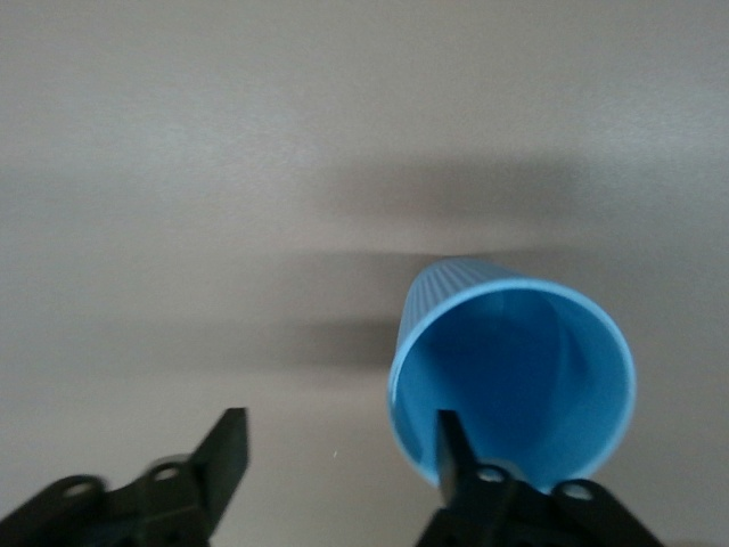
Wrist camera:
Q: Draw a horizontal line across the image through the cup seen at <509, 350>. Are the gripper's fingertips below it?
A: Yes.
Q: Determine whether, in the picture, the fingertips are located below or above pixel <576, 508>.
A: Above.
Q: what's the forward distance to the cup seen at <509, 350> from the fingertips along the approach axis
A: 7 cm.
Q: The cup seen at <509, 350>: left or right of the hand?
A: Right.
